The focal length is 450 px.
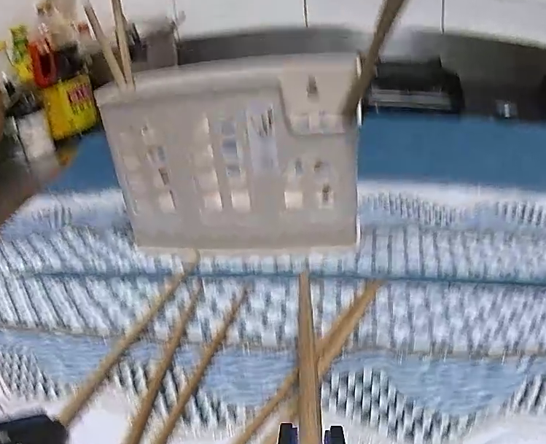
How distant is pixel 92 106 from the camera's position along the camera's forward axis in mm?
846

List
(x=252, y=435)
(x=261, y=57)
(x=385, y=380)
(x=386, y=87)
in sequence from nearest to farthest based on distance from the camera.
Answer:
(x=252, y=435)
(x=385, y=380)
(x=386, y=87)
(x=261, y=57)

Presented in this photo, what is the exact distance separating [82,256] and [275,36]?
83.3 centimetres

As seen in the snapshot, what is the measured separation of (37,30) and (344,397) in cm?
87.0

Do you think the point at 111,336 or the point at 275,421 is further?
the point at 111,336

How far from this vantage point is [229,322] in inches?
11.72

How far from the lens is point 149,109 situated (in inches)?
12.15

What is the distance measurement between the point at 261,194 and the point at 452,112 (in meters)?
0.57

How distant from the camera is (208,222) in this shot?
0.35 metres

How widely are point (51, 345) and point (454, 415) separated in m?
0.28

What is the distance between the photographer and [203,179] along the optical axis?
0.33m

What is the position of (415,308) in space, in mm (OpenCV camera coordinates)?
(96, 57, 290)

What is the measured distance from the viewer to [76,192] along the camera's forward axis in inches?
20.92

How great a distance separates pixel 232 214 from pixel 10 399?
21.3 centimetres

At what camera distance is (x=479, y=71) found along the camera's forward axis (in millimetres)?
984

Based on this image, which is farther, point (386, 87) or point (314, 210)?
point (386, 87)

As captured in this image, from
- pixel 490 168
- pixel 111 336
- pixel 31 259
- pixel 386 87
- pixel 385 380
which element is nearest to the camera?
pixel 385 380

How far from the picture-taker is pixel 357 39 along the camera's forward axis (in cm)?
101.2

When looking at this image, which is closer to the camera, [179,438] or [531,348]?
[179,438]

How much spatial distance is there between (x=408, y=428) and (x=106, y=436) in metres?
0.17

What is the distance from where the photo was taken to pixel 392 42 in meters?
1.00

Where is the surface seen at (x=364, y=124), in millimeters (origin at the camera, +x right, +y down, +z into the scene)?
(114, -129, 562)

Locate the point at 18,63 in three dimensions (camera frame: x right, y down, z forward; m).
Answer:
(-0.544, -0.373, 0.823)
